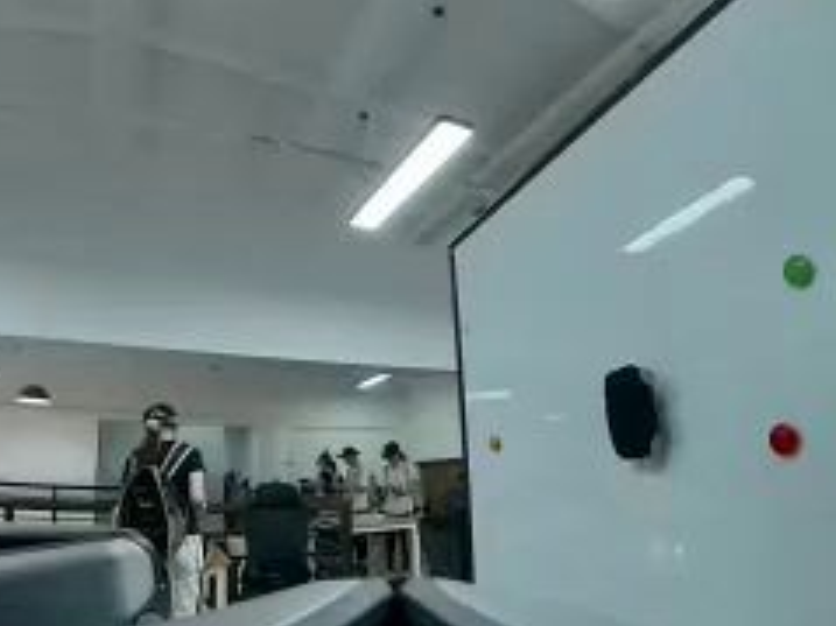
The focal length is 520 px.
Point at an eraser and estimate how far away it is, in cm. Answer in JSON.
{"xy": [634, 414], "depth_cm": 59.9}
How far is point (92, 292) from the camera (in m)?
4.042
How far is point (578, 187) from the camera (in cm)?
78.3
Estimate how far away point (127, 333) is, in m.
4.165
